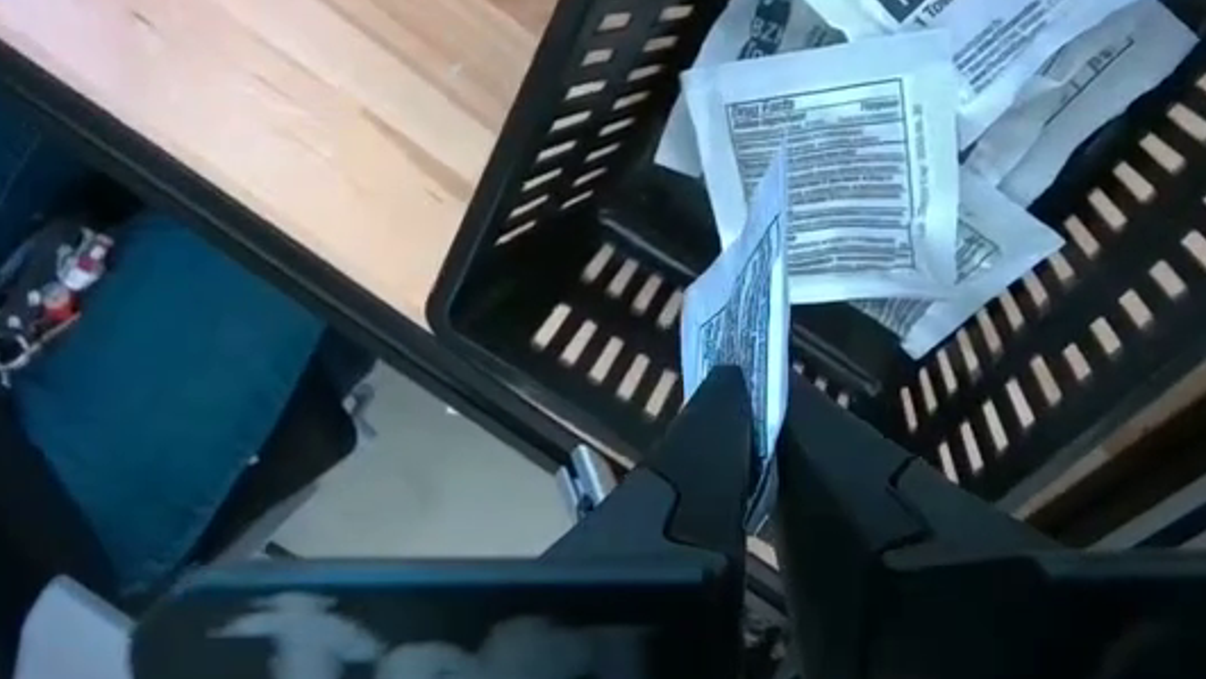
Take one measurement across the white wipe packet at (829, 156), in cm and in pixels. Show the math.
Real size ≈ 5.2 cm
Opposite edges: (813, 51), (852, 298)
Size in pixels = √((852 - 813)² + (298 - 51)²) = 250 px
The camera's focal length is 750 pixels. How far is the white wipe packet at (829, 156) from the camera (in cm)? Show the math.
Distance from the camera = focal length · real size / size in pixels = 750 · 5.2 / 250 = 15.6 cm
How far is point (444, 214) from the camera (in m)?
0.196
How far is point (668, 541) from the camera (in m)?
0.060
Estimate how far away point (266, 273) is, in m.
0.219
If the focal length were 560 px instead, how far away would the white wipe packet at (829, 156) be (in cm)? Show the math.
Distance from the camera = focal length · real size / size in pixels = 560 · 5.2 / 250 = 11.6 cm
